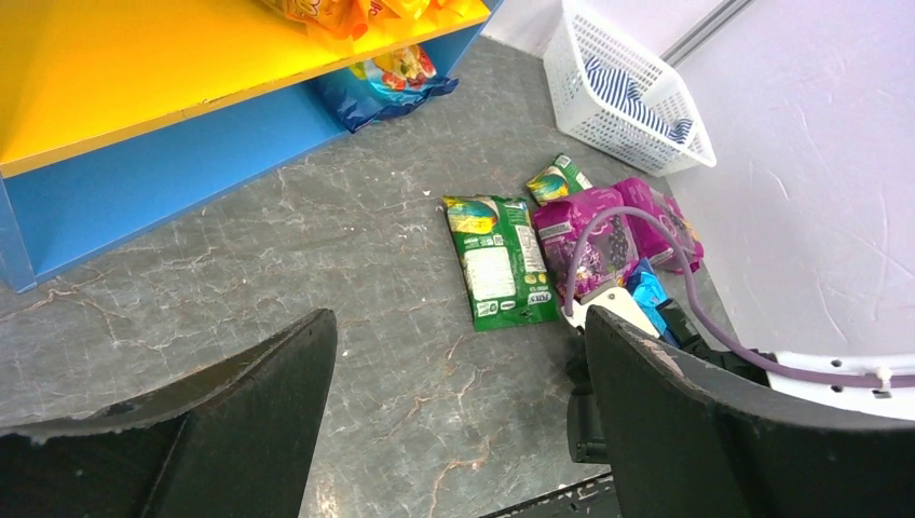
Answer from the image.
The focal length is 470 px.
L/R offset from the jaws to the green bag at (509, 288) (centimetres): 5.6 right
L/R offset from the jaws to the yellow board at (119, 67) (centimetres): 19.8 left
L/R offset from the jaws to the purple candy bag at (563, 216) (centimetres): 12.5 right
